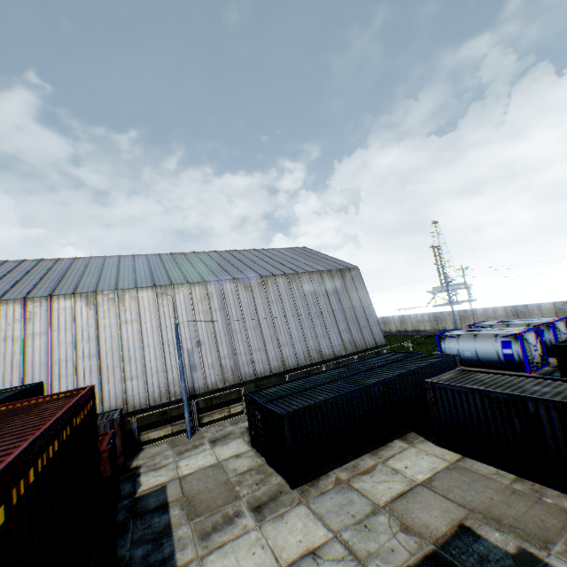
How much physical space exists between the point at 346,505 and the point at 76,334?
21.3 metres

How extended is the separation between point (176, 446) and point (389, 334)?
44986mm

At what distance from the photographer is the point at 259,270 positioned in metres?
31.2

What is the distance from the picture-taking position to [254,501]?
11.3 meters

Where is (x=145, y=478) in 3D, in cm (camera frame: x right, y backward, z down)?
(-711, -1463, 1008)

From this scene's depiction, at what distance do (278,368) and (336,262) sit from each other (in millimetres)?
16408

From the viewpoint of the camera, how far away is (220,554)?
9.04m

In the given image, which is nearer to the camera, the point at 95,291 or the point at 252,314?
the point at 95,291

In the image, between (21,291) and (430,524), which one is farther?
(21,291)

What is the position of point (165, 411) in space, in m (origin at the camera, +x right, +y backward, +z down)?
(-9.00, -21.56, 9.74)

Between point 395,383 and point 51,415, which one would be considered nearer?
point 51,415

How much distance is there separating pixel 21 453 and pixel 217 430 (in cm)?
1820

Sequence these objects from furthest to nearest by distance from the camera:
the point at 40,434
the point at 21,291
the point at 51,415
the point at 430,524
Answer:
1. the point at 21,291
2. the point at 430,524
3. the point at 51,415
4. the point at 40,434

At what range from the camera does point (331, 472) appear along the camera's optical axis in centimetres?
1247

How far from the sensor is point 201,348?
79.6 ft

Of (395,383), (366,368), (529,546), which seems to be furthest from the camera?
(366,368)

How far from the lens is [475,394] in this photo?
37.6ft

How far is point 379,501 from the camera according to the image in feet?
33.4

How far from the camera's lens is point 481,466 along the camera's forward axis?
11.2 m

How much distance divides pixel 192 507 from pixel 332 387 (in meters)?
8.14

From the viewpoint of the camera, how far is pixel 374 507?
998cm

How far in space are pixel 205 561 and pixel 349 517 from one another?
15.7 feet

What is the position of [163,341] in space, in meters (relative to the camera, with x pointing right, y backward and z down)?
(-9.87, -23.31, 4.77)
